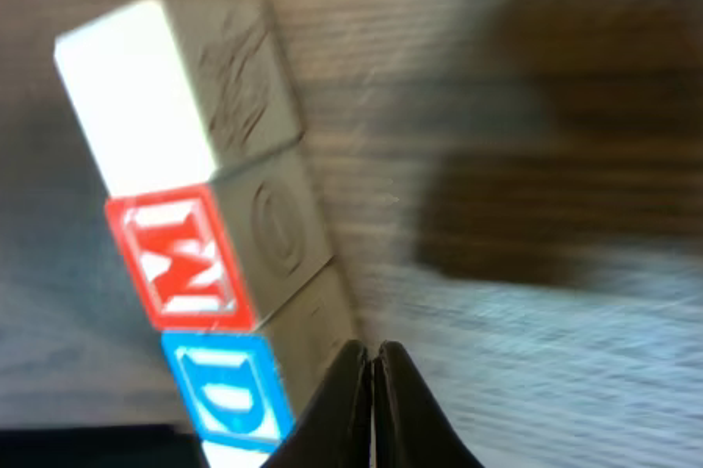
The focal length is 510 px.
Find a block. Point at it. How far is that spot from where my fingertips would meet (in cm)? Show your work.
Where the fingertips would meet: at (368, 370), depth: about 9.5 cm
Block: at (171, 68), depth: about 8.4 cm
Forward = object depth - fingertip depth = 8.4 - 9.5 = -1.1 cm
Right of the fingertips: about -3.3 cm
Down from the fingertips: about -5.4 cm
Distance = sqrt(forward^2 + right^2 + down^2) = sqrt((-1.1)^2 + (-3.3)^2 + (-5.4)^2) = 6.4 cm
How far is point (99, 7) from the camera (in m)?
0.125
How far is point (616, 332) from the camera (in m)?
0.097
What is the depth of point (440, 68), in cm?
9.5
